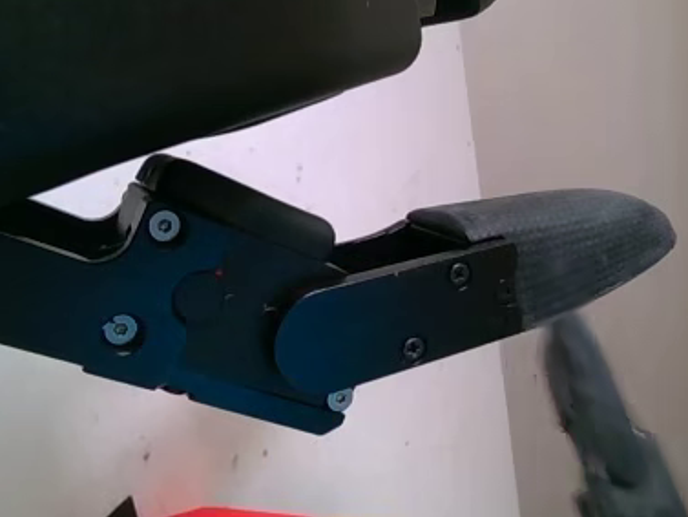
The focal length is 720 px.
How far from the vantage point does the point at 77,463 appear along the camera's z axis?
0.546ft

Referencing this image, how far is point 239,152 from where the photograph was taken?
217 millimetres

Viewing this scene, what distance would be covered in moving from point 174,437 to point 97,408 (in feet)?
0.091

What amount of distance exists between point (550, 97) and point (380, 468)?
8.91 inches

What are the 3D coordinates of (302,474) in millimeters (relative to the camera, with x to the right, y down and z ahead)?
(-14, 72, 243)

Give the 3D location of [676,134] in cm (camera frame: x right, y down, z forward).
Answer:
(17.8, -6.6, 37.5)

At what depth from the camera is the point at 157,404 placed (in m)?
0.190

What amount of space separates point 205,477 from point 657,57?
0.311m

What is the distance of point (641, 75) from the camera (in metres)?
0.374

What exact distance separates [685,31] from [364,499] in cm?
28.0

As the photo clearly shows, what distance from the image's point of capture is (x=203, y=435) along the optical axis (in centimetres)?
20.3

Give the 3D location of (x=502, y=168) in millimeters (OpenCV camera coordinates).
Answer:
(92, -52, 413)

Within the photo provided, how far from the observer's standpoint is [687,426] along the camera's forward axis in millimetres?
421

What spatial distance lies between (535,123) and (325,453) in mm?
236

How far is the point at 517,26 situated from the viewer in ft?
1.283

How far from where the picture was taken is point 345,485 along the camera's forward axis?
268 mm

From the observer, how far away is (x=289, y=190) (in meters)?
0.238
